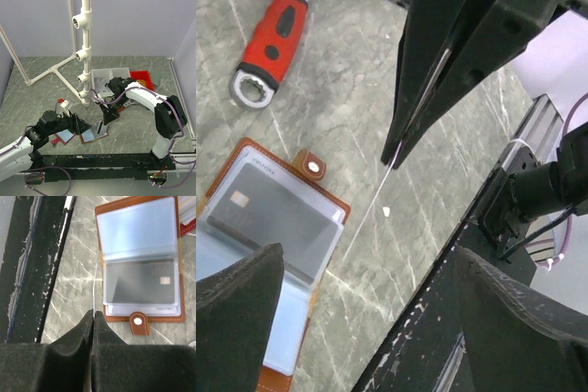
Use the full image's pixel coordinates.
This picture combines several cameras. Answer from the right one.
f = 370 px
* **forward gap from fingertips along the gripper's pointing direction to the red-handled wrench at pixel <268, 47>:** 21 cm
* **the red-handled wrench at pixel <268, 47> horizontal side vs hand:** Left
